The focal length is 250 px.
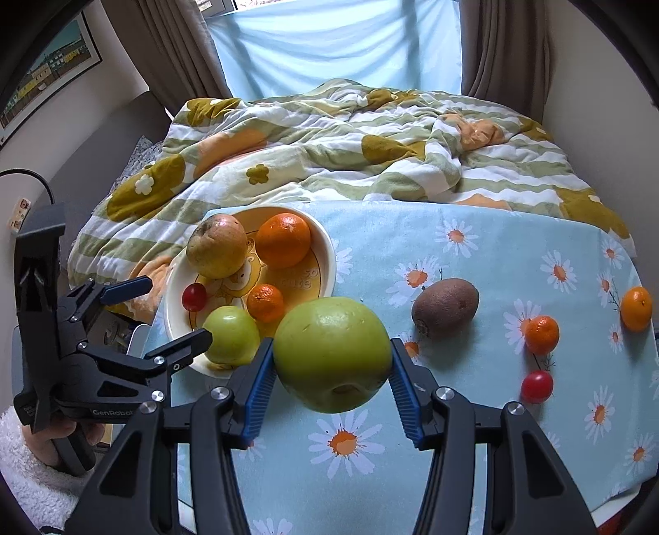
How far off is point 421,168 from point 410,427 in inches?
20.71

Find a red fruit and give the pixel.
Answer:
(536, 386)

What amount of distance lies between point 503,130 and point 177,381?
1.063 meters

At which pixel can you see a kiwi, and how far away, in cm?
(445, 307), 18.9 cm

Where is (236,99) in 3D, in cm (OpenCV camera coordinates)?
(-36.6, -71.1, 74.8)

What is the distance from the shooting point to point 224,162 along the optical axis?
0.690 m

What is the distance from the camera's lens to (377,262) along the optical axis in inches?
10.32

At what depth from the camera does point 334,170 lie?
642 millimetres

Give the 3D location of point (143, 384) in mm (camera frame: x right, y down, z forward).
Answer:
(-107, 59, 106)

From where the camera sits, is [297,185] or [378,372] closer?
[378,372]

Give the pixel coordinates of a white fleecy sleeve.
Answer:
(24, 473)

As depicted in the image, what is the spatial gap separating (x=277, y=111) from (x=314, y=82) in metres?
0.662

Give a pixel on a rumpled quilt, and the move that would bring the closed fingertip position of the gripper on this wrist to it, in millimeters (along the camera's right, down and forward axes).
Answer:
[329, 144], offset (-3, -424, 511)

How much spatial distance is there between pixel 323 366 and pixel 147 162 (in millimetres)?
1296

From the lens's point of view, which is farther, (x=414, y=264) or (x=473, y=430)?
(x=414, y=264)

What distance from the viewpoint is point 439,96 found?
809 mm

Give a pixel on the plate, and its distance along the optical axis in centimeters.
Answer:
(329, 255), 23.2 centimeters

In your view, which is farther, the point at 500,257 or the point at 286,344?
the point at 500,257

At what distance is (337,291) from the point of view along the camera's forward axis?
0.254 meters

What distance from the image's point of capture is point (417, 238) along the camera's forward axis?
0.268 meters

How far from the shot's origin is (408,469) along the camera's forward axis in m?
0.159

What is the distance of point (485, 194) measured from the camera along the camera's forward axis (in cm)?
49.3
